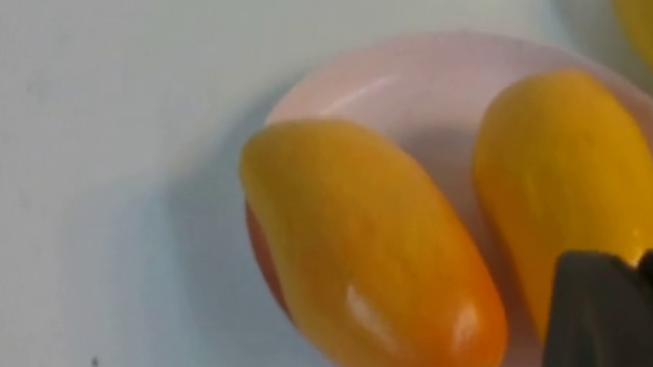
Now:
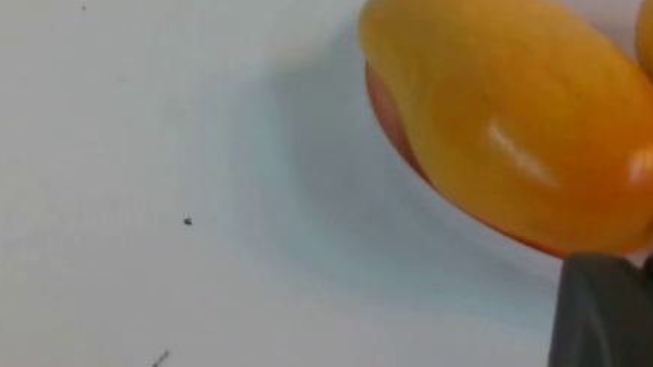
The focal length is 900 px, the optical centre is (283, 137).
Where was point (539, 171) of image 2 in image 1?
[383, 340]
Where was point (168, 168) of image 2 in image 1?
[74, 300]
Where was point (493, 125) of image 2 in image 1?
[346, 298]
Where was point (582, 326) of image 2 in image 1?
on the gripper
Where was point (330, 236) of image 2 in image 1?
[220, 363]
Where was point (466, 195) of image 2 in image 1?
[328, 345]
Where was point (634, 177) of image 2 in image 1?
[456, 347]
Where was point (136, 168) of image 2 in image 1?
[44, 302]
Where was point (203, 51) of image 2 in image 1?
[98, 167]
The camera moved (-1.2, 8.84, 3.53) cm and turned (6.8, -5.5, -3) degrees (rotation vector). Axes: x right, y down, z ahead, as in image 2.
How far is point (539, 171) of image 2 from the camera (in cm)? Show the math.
Same point in image 1: (383, 340)
Lens distortion: small
Corrected for the turn = (383, 340) rotated by (-6.8, 5.5, 3) degrees = (463, 468)
Disparity in y = 468 − 171 = 297 px
Pixels from centre = 468 − 137 = 331 px
Depth = (focal length × move down − pixels from centre × move ahead) ÷ disparity = (900 × 8.84 − 331 × 3.53) ÷ 297 = (7956 − 1168.43) ÷ 297 = 6787.57 ÷ 297 = 22.9 cm
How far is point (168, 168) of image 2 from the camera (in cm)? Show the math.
Same point in image 1: (74, 300)
Lens distortion: small
Corrected for the turn = (74, 300) rotated by (-6.8, 5.5, 3) degrees = (148, 400)
Disparity in y = 400 − 168 = 232 px
Pixels from centre = 400 − 137 = 263 px
Depth = (focal length × move down − pixels from centre × move ahead) ÷ disparity = (900 × 8.84 − 263 × 3.53) ÷ 232 = (7956 − 928.39) ÷ 232 = 7027.61 ÷ 232 = 30.3 cm
